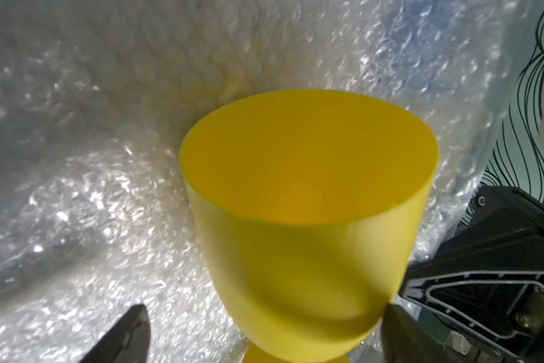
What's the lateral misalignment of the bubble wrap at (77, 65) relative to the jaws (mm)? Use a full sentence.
The horizontal offset in the image from the tool tip to the bubble wrap at (77, 65) is 54 millimetres left.
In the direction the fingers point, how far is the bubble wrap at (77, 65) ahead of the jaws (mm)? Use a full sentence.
The along-axis distance from the fingertips to the bubble wrap at (77, 65) works out to 24 millimetres.
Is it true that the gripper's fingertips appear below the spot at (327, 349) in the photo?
No.
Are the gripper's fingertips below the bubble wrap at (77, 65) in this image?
Yes.
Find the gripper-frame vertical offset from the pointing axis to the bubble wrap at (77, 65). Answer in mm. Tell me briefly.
It's 70 millimetres up in the gripper's frame.
